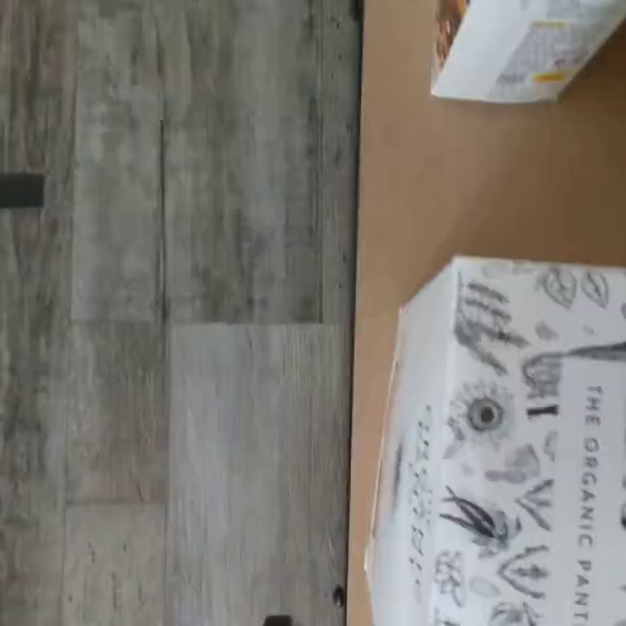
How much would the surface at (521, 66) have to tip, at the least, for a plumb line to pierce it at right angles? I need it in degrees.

90

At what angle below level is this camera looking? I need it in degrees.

86

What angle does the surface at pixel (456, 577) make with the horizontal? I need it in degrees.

23

